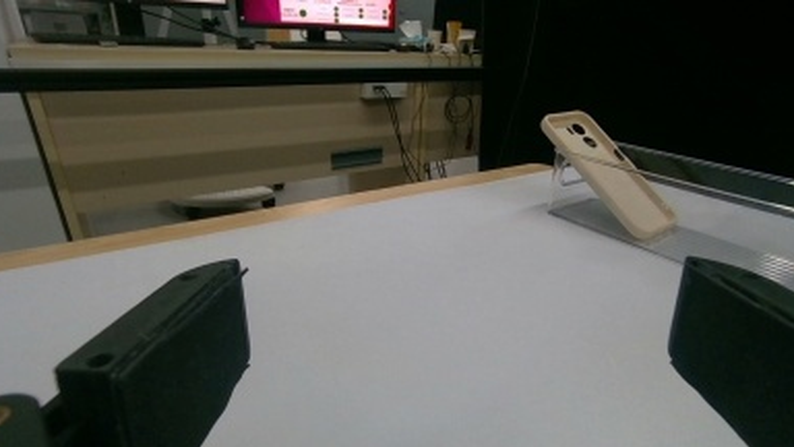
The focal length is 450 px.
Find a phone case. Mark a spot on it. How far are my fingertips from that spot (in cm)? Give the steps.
Where the fingertips would meet: pixel (448, 278), depth ≈ 11.4 cm
Phone case: pixel (642, 212), depth ≈ 45.4 cm
Forward = object depth − fingertip depth = 45.4 − 11.4 = 34.0 cm
Right of the fingertips ≈ 22.6 cm
Down from the fingertips ≈ -4.4 cm
Distance = √(forward² + right² + down²) = √(34.0² + 22.6² + (-4.4)²) = 41.1 cm
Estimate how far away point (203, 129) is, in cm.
134.0
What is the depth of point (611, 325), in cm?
30.8
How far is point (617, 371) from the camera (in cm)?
26.5
